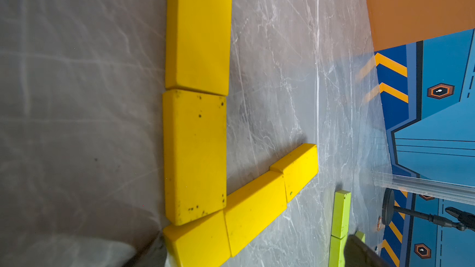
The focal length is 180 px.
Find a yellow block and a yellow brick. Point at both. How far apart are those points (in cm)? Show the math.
Yellow block: pixel (194, 112), depth ≈ 8.9 cm
Yellow brick: pixel (197, 246), depth ≈ 9.5 cm
Difference across the image ≈ 6.4 cm
Depth difference = 9.5 - 8.9 = 0.6 cm
Total distance = √(difference across the image² + depth difference²) = √(6.4² + 0.6²) = 6.4 cm
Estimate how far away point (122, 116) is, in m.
0.080
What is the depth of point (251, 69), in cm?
13.4
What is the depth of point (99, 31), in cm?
7.3
